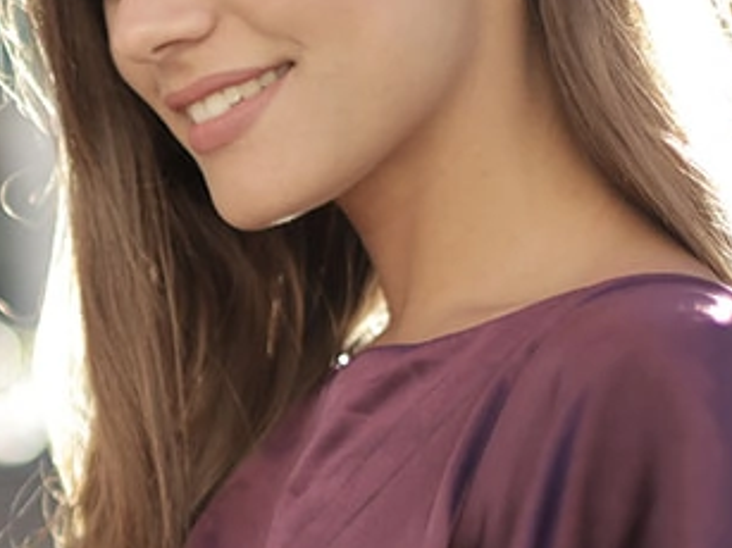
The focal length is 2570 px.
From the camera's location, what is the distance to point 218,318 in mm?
1578

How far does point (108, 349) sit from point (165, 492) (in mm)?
103

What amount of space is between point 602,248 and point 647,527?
191 millimetres

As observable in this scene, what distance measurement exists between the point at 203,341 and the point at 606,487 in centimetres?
46

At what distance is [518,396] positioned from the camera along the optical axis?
1185mm

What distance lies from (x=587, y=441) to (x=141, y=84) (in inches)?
12.9

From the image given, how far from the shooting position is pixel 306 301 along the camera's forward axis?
1.59 metres

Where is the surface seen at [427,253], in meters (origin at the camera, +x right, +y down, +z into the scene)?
(0.03, -0.01, 1.36)

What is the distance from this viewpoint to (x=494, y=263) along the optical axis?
1320 millimetres

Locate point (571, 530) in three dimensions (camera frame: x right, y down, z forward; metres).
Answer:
(0.09, 0.11, 1.15)

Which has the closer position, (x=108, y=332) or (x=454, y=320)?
(x=454, y=320)

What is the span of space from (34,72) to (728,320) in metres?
0.63

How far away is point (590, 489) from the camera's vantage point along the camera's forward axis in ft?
3.78

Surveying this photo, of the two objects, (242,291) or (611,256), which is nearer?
(611,256)

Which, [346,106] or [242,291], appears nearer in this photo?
[346,106]

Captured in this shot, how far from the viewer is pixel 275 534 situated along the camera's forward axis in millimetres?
1304

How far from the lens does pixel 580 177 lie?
132 centimetres

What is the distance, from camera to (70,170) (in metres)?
1.55

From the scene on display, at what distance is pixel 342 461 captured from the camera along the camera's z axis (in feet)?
4.22

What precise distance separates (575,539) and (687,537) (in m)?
0.05

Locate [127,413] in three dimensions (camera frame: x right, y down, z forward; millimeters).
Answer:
(-142, 83, 1526)
